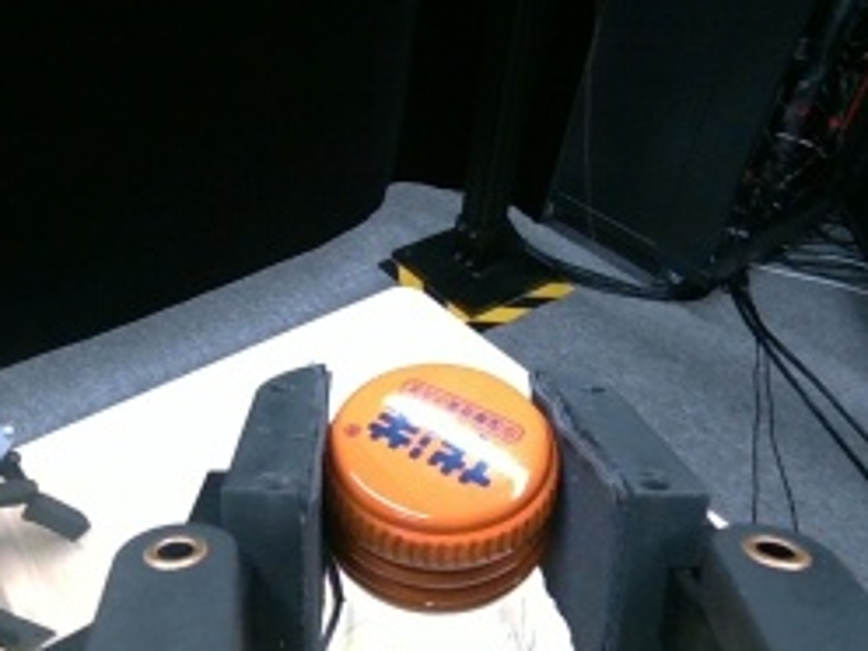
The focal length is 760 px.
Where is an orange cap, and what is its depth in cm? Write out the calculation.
Pixel: (442, 460)
Edge pixels: (444, 365), (444, 607)
Apparent size = 607 - 365 = 242 px
True size ~ 3.0 cm
Distance from the camera = focal length * true size / apparent size = 760 * 3.0 / 242 = 9.4 cm
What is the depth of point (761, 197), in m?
1.79
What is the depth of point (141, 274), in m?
1.42
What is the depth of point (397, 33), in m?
1.49
